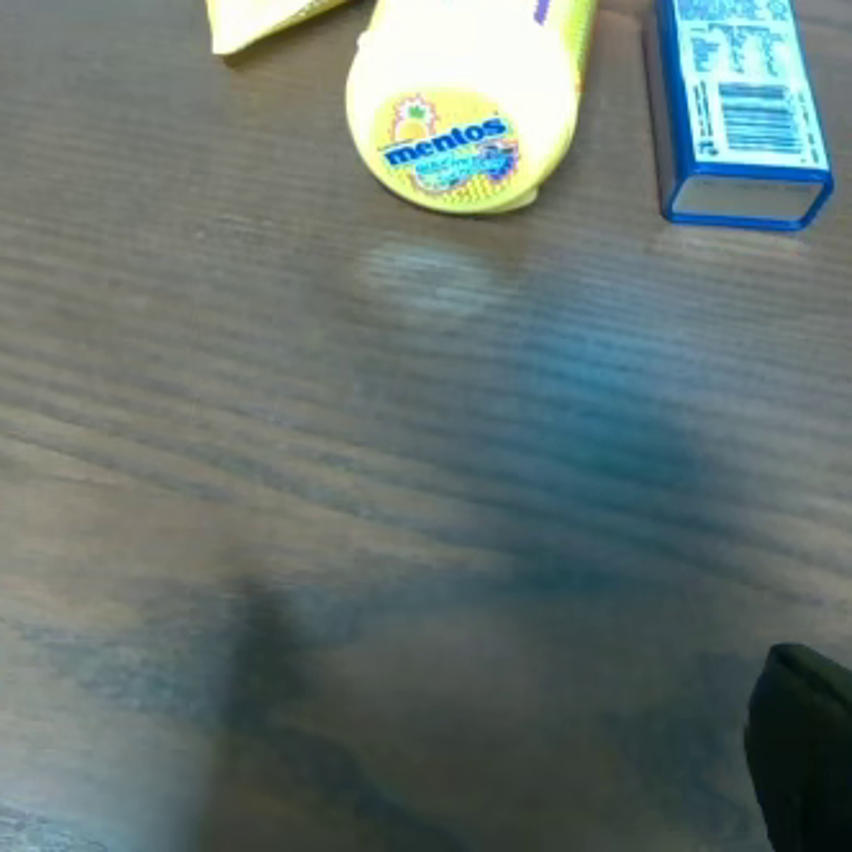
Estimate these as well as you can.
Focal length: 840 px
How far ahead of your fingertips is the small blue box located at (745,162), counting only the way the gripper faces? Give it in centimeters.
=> 14.4 cm
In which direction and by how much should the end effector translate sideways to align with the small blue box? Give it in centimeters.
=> 9.8 cm right
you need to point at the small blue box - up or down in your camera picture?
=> up
